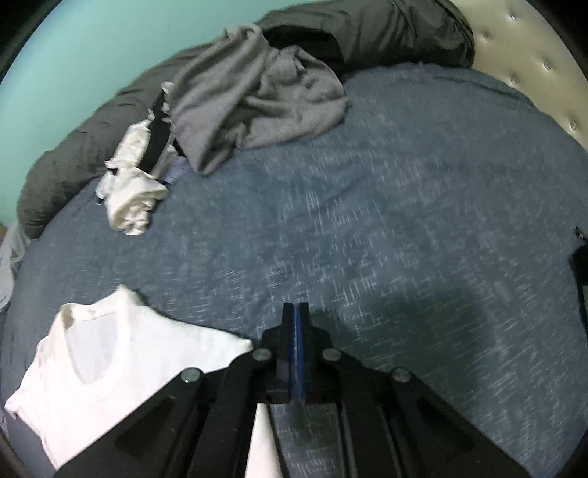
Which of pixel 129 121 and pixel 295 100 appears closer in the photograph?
pixel 295 100

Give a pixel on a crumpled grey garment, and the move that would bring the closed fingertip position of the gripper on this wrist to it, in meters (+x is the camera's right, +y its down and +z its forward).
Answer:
(257, 96), offset (-0.051, -0.254, 0.128)

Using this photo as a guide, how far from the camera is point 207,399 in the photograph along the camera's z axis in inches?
2.44

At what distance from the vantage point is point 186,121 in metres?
0.252

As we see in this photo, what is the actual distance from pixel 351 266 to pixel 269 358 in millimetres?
92

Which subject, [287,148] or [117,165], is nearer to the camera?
[287,148]

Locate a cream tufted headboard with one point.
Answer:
(532,55)

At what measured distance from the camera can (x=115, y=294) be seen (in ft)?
0.556

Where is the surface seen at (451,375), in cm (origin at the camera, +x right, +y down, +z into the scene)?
(9.3, 7.3, 9.2)

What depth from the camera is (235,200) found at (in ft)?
0.719

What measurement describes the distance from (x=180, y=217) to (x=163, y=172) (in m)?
0.117

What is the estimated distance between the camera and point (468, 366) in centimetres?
9.1

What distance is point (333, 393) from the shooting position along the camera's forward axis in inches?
2.63

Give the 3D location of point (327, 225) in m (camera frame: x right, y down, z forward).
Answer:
(0.027, -0.021, 0.174)

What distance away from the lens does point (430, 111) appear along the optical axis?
0.223 m

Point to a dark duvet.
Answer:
(367,33)

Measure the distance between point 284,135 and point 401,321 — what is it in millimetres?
243

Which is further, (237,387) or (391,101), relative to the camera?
(391,101)

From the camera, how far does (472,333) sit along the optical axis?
10.0cm

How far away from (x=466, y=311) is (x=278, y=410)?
0.131 metres
